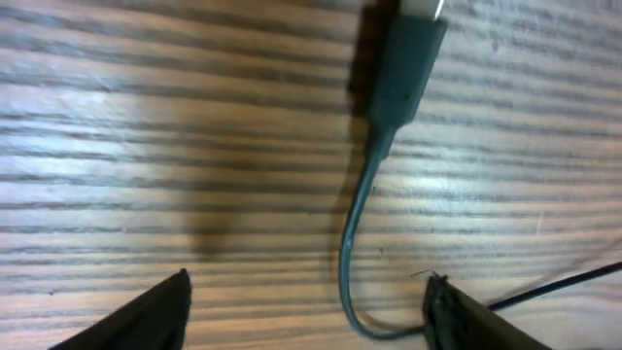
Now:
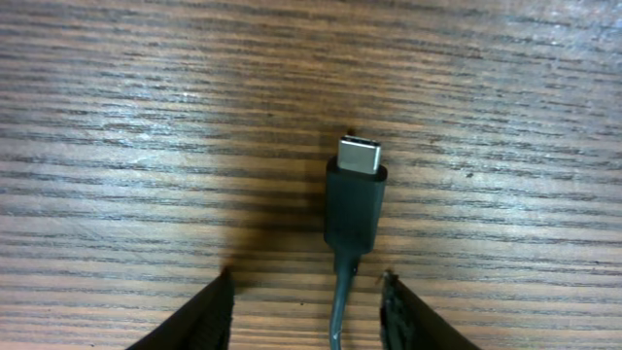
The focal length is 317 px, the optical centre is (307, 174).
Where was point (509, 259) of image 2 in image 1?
[507, 153]
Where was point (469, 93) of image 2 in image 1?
out of view
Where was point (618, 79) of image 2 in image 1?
out of view
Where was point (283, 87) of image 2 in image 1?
out of view
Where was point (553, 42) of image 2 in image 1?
out of view
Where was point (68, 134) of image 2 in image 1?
out of view
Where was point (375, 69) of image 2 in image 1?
out of view
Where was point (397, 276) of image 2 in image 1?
on the gripper
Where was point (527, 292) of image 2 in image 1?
[513, 193]
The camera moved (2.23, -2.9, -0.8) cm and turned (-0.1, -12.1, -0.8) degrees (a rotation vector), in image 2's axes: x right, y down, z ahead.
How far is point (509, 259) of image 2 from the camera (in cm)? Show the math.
Same point in image 1: (507, 153)
Lens distortion: small
Corrected for the turn = (507, 153) rotated by (0.1, 12.1, 0.8) degrees = (617, 152)
Parallax in x = 617 - 509 = 108 px
Pixels from centre = 617 - 307 = 310 px
Depth = (focal length * move right - pixels from centre * move ahead) / parallax = (317 * 2.23 - 310 * (-0.8)) / 108 = (706.91 - (-248)) / 108 = 954.91 / 108 = 8.8 cm
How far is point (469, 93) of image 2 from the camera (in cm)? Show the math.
Same point in image 1: out of view, so can't triangulate
Estimated depth ~ 5.9 cm
